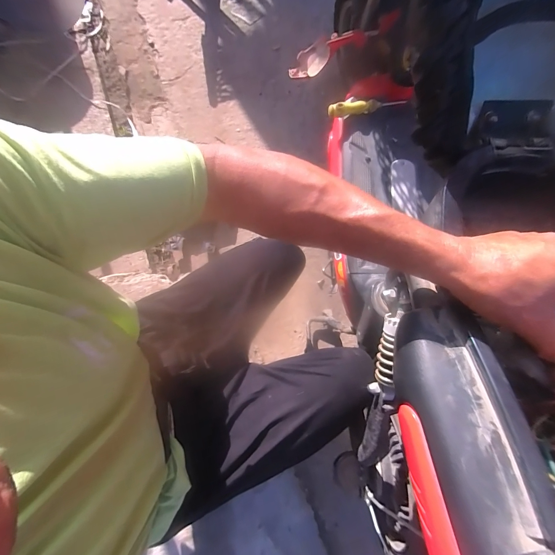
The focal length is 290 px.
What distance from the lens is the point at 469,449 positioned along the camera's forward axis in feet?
0.70

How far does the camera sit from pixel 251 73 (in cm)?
114.7

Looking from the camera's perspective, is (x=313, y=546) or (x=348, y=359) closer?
(x=348, y=359)

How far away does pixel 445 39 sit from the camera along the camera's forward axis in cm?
25.4

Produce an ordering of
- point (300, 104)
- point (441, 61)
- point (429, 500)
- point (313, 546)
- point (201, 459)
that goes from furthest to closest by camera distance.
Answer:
point (300, 104) → point (313, 546) → point (201, 459) → point (441, 61) → point (429, 500)

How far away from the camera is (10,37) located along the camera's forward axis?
123.8cm

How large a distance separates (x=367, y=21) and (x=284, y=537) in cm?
135.4

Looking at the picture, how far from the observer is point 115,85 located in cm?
120.8

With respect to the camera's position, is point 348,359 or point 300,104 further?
point 300,104

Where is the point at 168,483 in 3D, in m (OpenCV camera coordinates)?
(-0.144, 0.273, 0.379)

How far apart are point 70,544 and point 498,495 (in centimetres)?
28.0

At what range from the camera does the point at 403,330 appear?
291 millimetres

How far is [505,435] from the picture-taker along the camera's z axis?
210 millimetres

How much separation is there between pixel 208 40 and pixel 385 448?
1.57 m

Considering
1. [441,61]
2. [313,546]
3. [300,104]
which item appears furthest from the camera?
[300,104]

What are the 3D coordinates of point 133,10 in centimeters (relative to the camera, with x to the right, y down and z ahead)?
(-64.2, -119.2, 127.9)

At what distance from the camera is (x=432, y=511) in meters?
0.22

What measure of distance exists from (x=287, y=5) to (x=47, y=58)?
1.05 m

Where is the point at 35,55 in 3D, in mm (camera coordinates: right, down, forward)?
(-1040, -955, 1231)

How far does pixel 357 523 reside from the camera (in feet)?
2.72

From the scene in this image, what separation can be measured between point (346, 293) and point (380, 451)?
0.33 m

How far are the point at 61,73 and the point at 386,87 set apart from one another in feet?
4.32

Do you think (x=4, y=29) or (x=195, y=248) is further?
(x=4, y=29)
